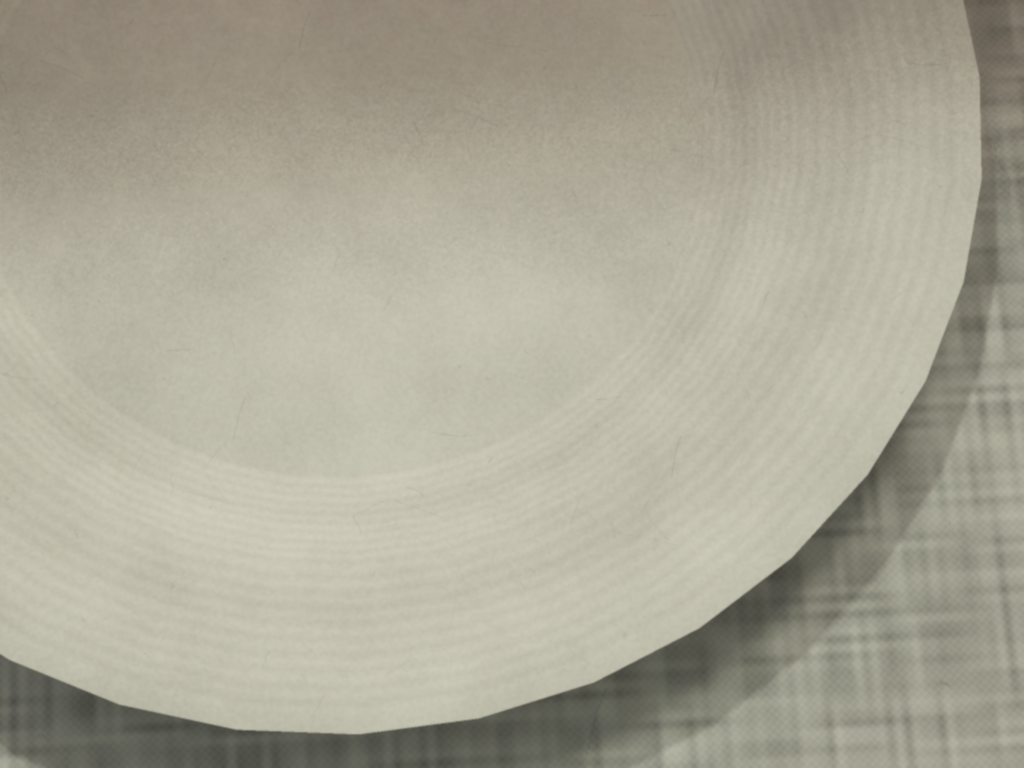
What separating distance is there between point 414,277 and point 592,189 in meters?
0.04

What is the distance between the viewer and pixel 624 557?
480mm

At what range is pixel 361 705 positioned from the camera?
0.47 metres

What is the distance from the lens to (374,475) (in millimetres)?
494

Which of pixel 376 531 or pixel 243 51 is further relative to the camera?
pixel 243 51

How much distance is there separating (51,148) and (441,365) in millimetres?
79

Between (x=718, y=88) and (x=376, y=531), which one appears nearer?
(x=376, y=531)

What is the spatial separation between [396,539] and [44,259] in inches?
3.16

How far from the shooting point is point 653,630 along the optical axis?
1.550 ft

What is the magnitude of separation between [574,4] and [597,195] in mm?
37

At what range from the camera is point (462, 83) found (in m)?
0.52

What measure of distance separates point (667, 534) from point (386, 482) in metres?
0.05

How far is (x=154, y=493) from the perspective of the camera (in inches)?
19.25

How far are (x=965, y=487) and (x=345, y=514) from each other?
10.4 centimetres

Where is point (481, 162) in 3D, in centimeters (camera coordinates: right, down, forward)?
(-0.5, -3.8, 51.4)

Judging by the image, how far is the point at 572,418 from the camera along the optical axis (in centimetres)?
49.7

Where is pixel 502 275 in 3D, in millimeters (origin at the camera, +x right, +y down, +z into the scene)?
(-2, -19, 507)

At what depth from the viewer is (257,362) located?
0.50 meters

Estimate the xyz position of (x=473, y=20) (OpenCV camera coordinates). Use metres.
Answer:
(-0.007, -0.064, 0.524)

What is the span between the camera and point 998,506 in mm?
497
